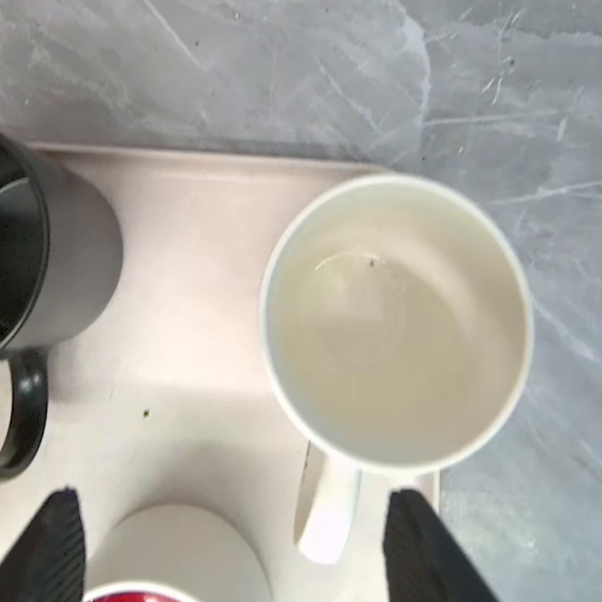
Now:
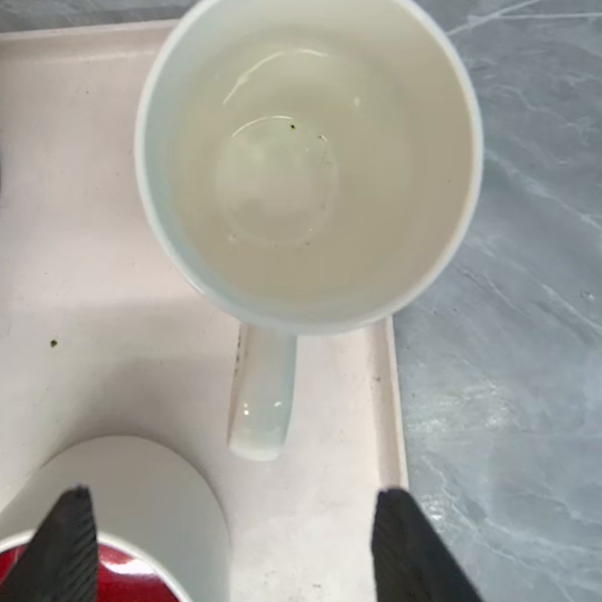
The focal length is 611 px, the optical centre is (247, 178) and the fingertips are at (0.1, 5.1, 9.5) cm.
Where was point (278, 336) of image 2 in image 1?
[347, 468]
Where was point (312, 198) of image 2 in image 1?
[387, 351]
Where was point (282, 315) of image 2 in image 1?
[354, 452]
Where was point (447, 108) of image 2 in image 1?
[507, 303]
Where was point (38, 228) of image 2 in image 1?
[146, 312]
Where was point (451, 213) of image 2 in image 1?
[501, 392]
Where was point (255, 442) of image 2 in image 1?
[316, 551]
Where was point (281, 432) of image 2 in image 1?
[339, 548]
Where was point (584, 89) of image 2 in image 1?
out of view
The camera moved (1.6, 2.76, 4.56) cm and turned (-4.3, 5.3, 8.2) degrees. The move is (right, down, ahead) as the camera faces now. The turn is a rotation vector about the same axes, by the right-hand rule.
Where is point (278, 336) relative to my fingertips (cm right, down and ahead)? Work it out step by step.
Match in image 1: (347, 468)
Lens distortion: small, but non-square pixels can throw off triangulation
Depth by eye ≈ 14.8 cm
Right of the camera ≈ 0.7 cm
Down from the camera ≈ 3.6 cm
Offset = (right, down, depth) - fingertips = (0.7, 3.6, 14.8) - (0.1, 5.1, 9.5) = (0.6, -1.5, 5.3) cm
If I closed now, would that point be between the fingertips? no
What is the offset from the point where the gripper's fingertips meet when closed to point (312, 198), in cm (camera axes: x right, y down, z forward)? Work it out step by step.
Match in image 1: (387, 351)
Lens distortion: small, but non-square pixels can throw off triangulation
Depth by eye ≈ 24.4 cm
Right of the camera = (x - centre x) * depth / focal length = (312 - 247) * 24.4 / 611 = 2.6 cm
Down from the camera = (y - centre y) * depth / focal length = (198 - 178) * 24.4 / 611 = 0.8 cm
Offset = (right, down, depth) - fingertips = (2.6, 0.8, 24.4) - (0.1, 5.1, 9.5) = (2.5, -4.3, 14.9) cm
If I closed now, would that point be between the fingertips? no
